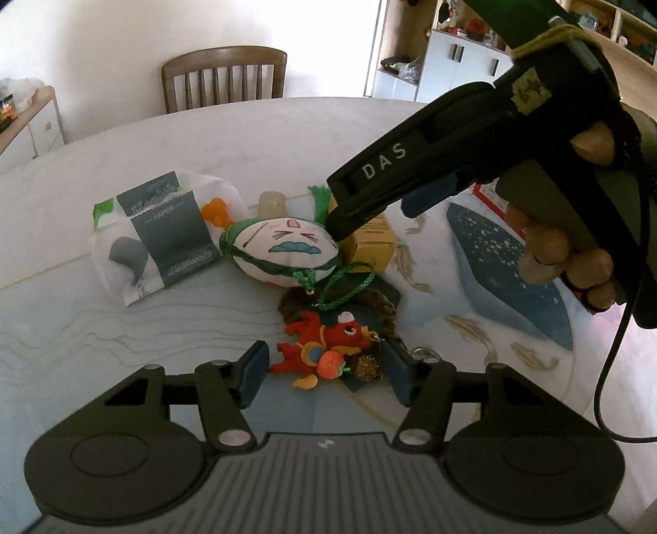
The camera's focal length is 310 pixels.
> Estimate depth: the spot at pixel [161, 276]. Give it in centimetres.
19.0 cm.
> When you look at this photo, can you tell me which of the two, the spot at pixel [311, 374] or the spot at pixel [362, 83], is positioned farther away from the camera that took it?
The spot at pixel [362, 83].
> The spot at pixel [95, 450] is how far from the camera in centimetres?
4.5 cm.
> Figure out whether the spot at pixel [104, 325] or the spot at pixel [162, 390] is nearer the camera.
The spot at pixel [162, 390].
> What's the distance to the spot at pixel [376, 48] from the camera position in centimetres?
243.6 cm.
